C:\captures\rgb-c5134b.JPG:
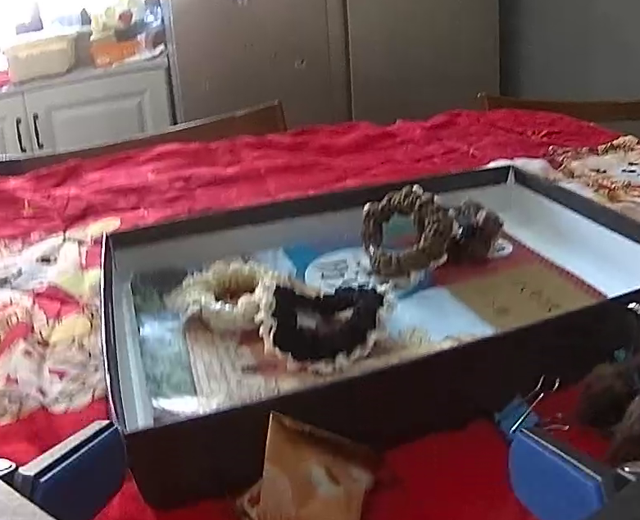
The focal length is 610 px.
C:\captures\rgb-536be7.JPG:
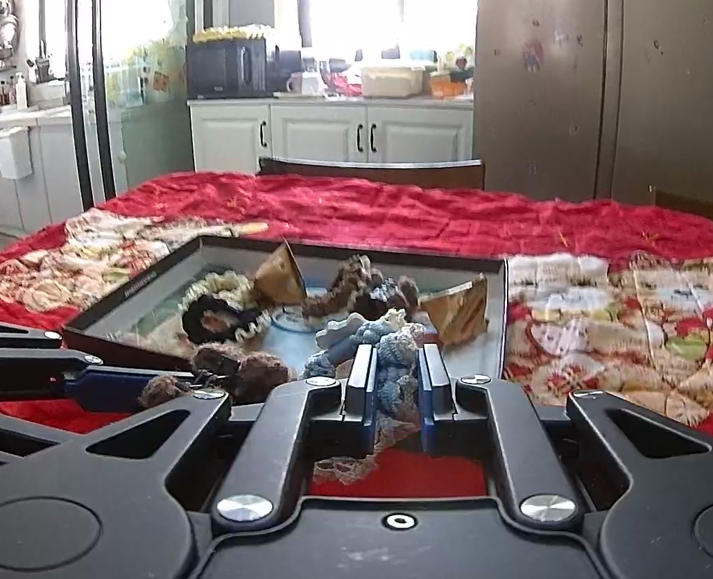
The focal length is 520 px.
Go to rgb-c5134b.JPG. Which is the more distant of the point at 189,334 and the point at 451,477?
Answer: point at 189,334
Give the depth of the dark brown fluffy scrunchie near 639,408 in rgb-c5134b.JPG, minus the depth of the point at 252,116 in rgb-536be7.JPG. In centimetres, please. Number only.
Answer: -193.0
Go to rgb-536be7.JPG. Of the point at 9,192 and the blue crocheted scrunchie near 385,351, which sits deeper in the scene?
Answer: point at 9,192
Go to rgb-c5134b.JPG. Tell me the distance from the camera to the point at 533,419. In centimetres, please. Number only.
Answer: 24.2
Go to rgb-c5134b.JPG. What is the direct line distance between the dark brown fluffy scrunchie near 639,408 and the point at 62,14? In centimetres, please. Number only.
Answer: 219.0
